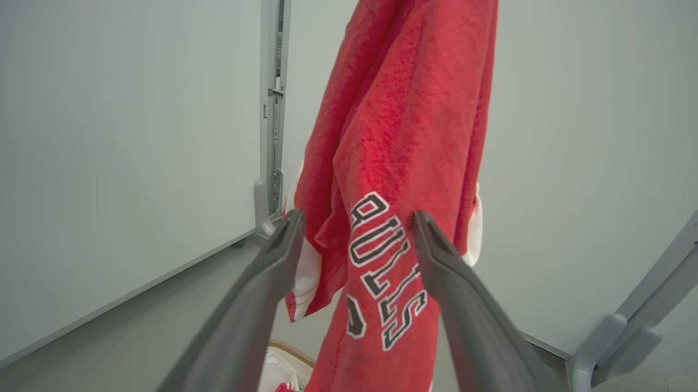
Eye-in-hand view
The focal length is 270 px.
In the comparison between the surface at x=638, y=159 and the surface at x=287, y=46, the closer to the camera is the surface at x=638, y=159.
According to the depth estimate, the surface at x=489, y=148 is 57.5 cm from the camera.
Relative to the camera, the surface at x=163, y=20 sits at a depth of 45.2 cm.
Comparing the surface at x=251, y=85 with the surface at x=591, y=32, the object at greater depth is the surface at x=251, y=85.
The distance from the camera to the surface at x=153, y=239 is 58.6 cm.
